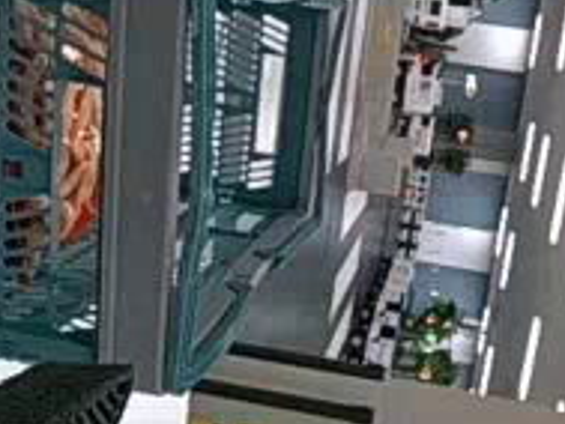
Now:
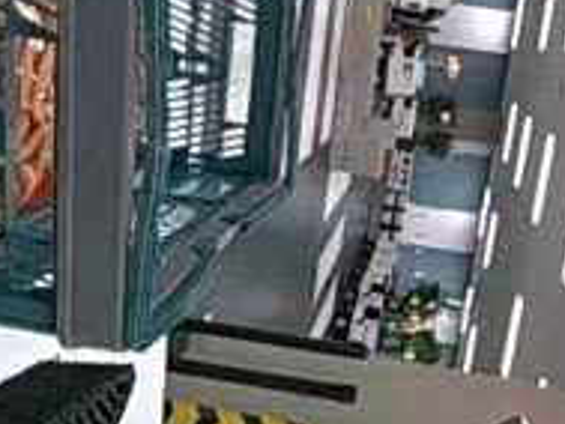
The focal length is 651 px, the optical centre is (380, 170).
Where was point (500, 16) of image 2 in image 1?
[518, 34]
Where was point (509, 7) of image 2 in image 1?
[527, 25]
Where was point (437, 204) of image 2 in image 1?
[454, 222]
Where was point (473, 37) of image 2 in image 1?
[491, 55]
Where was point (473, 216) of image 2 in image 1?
[490, 234]
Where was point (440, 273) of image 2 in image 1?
[457, 291]
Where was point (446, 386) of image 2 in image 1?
[463, 409]
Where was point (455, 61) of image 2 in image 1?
[472, 79]
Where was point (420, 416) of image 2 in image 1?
out of view
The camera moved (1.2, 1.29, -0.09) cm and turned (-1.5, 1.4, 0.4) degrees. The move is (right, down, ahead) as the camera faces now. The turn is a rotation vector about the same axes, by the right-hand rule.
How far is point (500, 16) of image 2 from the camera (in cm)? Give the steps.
Match in image 1: (518, 34)
Lens distortion: small
Corrected for the turn = (518, 34) rotated by (1.5, -1.4, -0.4) degrees = (501, 16)
Disparity in x = 501 − 500 = 1 px, too small to triangulate
Estimated depth ≈ 1064.3 cm
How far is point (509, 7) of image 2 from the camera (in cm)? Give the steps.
Match in image 1: (527, 25)
Lens distortion: small
Corrected for the turn = (527, 25) rotated by (1.5, -1.4, -0.4) degrees = (510, 7)
Disparity in x = 510 − 509 = 1 px, too small to triangulate
Estimated depth ≈ 1064.2 cm
